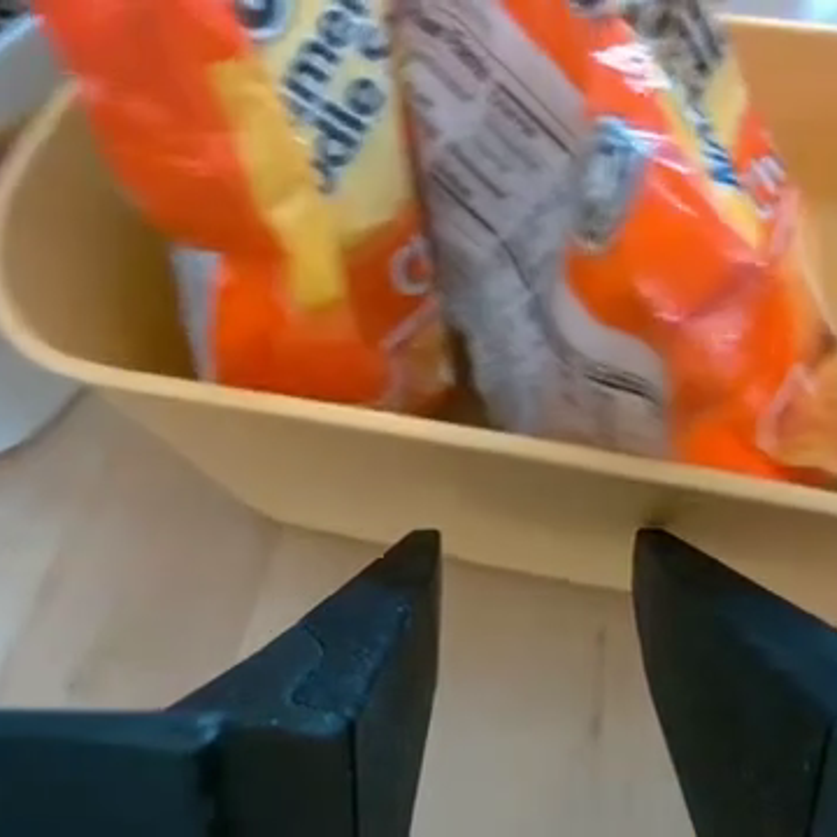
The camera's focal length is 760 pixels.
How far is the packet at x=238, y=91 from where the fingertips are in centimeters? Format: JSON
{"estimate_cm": 7.1}

